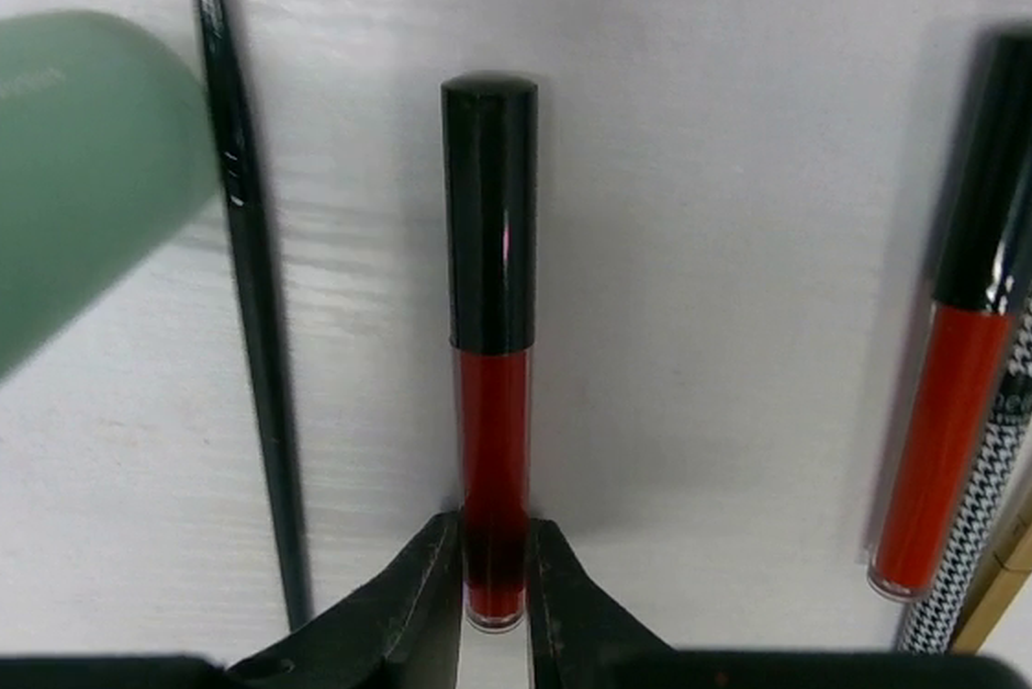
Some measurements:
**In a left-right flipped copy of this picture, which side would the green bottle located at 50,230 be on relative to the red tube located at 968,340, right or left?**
right

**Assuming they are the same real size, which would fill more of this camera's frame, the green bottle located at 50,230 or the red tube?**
the green bottle

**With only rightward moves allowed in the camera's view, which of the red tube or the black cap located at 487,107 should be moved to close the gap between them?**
the black cap

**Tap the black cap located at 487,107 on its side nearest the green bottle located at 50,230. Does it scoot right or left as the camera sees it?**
right

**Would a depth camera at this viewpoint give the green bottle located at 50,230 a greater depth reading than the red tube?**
no

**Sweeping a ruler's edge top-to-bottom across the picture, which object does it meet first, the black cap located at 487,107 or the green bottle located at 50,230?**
the black cap

